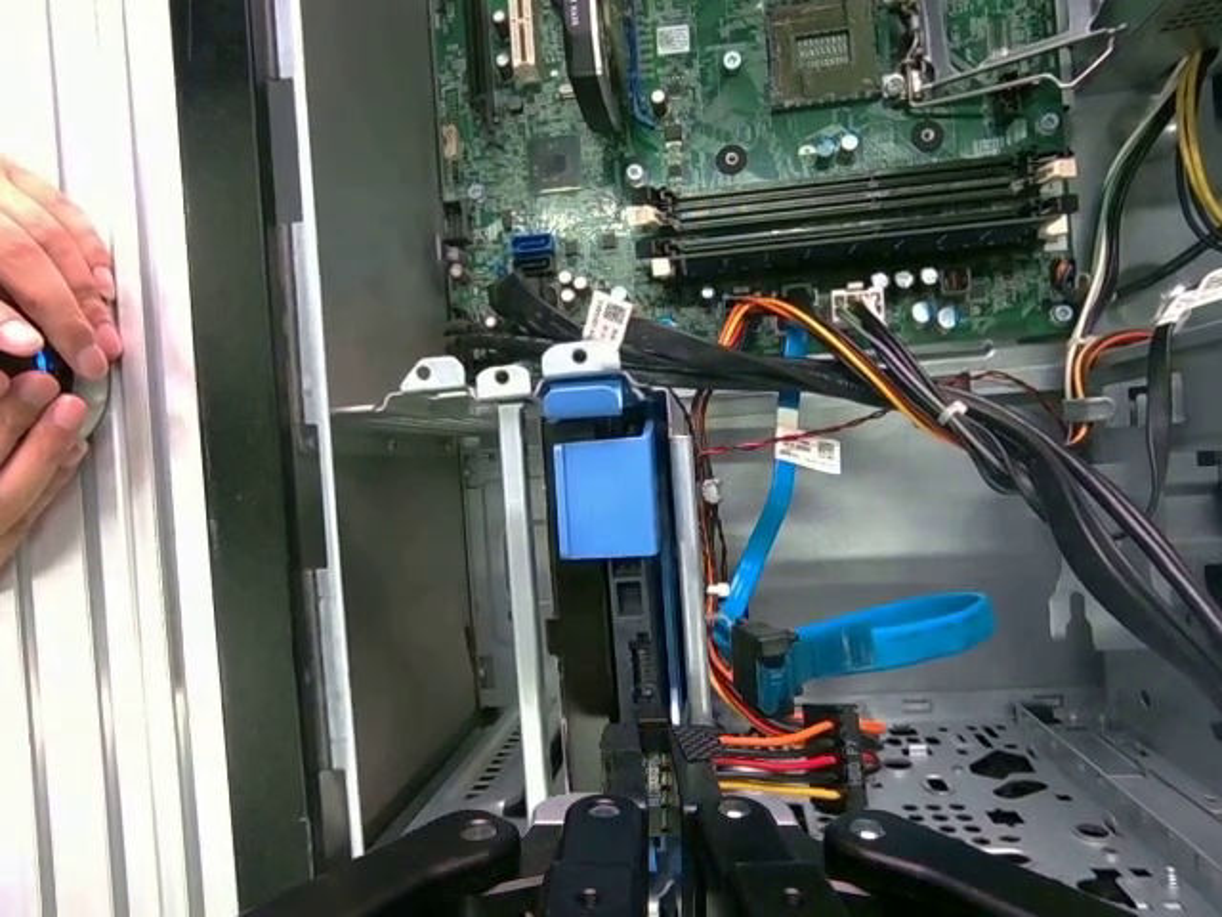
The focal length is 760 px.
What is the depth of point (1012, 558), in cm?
30.7
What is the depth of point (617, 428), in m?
0.176
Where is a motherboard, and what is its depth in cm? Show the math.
Pixel: (680, 157)
Endpoints: (443, 171), (1074, 171)
Apparent size = 1074 - 443 = 631 px
Physical size ≈ 24.1 cm
Depth = focal length * physical size / apparent size = 760 * 24.1 / 631 = 29.0 cm
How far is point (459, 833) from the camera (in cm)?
10.4
